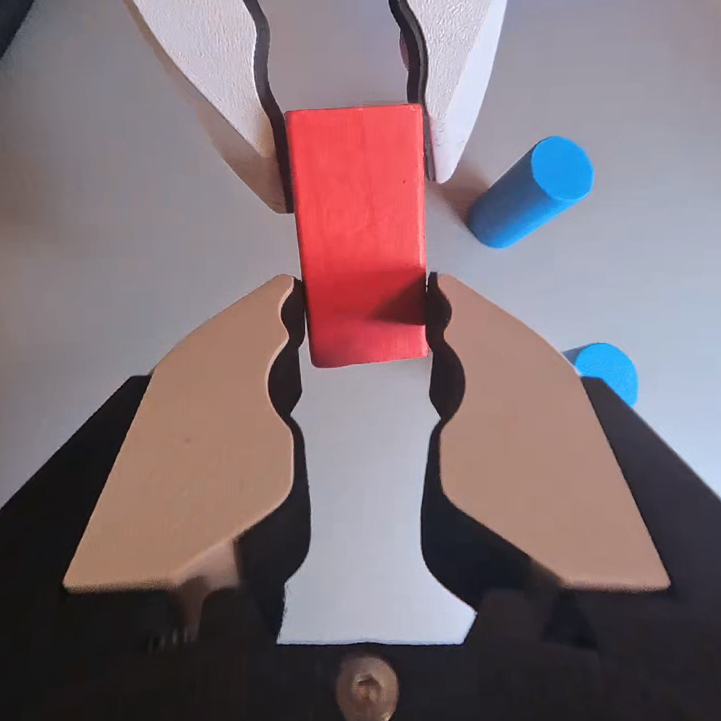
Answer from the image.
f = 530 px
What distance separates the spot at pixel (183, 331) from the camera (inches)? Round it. 9 in.
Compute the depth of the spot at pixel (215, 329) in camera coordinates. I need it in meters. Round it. 0.11 m.
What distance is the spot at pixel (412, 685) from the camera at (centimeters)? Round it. 5 cm.
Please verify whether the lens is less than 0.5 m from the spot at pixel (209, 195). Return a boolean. True
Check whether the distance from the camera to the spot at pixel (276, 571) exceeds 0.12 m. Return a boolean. False
